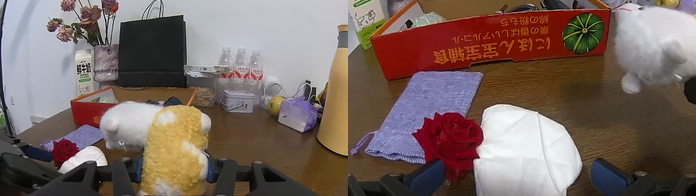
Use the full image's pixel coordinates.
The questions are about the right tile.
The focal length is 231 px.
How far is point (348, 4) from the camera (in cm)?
35.4
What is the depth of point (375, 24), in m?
0.422
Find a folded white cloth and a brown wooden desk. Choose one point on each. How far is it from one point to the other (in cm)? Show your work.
Folded white cloth: at (526, 163), depth ~ 16.5 cm
Brown wooden desk: at (627, 132), depth ~ 20.0 cm
Gap in the image plane ~ 9.9 cm
Depth gap = 20.0 - 16.5 = 3.5 cm
Distance = sqrt(gap in the image plane**2 + depth gap**2) = sqrt(9.9**2 + 3.5**2) = 10.5 cm
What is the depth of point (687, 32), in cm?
11.0
